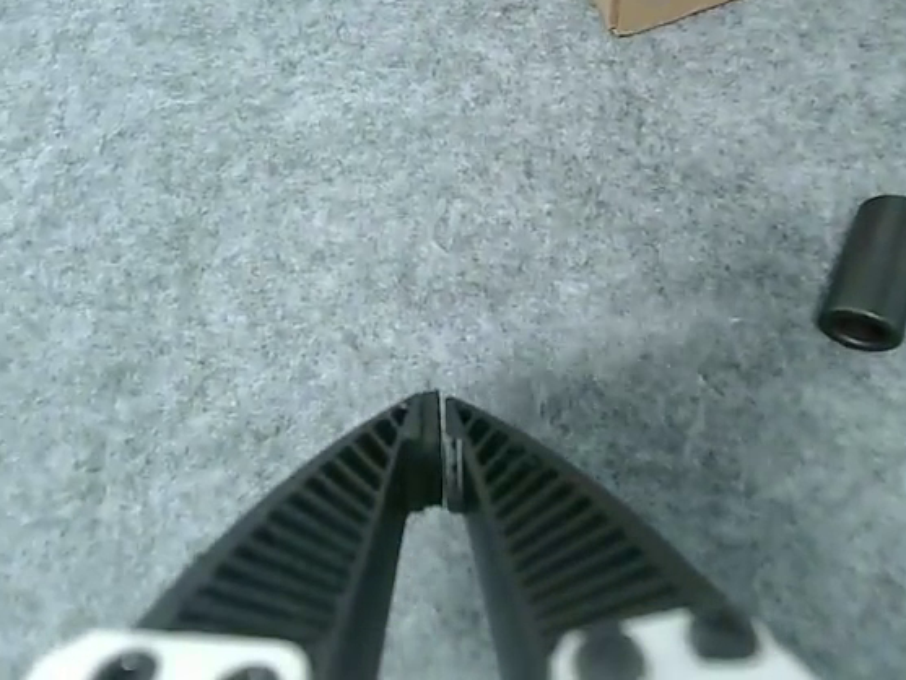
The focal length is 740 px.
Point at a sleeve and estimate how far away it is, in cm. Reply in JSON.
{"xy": [879, 270], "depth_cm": 15.2}
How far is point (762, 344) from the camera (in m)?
0.162
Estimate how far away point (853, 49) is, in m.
0.187
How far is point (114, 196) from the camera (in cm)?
19.1
